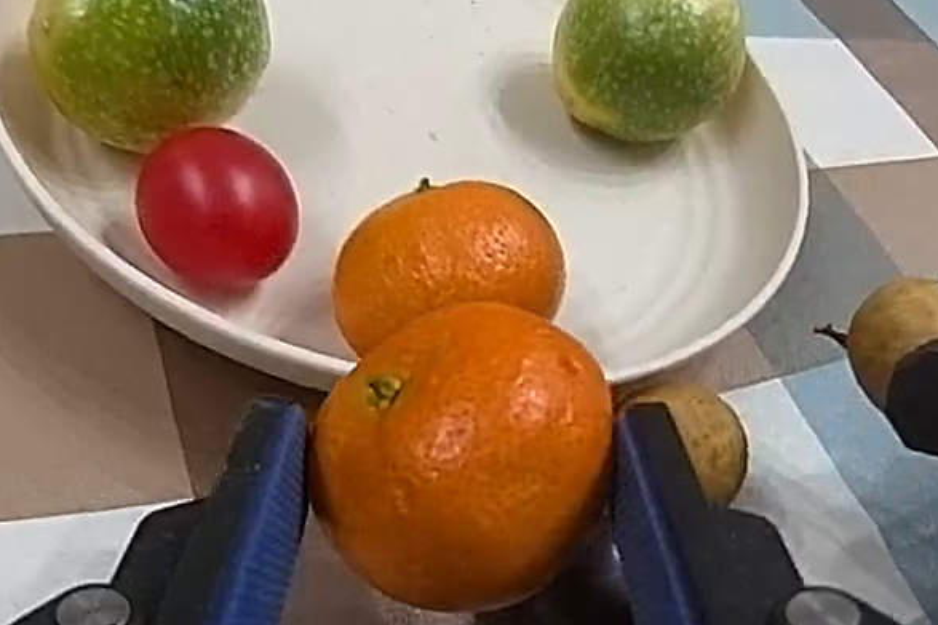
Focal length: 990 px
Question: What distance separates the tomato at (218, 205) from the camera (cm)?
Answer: Looks like 19.8 centimeters.

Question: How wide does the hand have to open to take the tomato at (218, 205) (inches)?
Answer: 1.4 inches or so.

